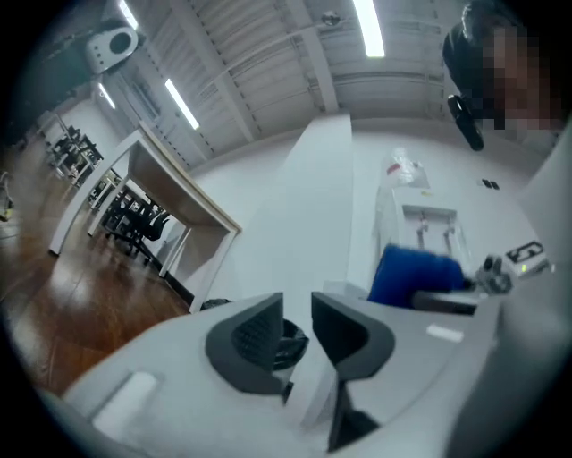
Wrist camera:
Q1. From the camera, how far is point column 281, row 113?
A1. 1935 millimetres

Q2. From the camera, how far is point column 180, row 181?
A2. 658 millimetres

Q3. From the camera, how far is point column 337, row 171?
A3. 726 millimetres

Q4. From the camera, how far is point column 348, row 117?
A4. 1265 millimetres

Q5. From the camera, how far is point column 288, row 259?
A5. 516 millimetres

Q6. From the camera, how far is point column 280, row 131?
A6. 2241 millimetres

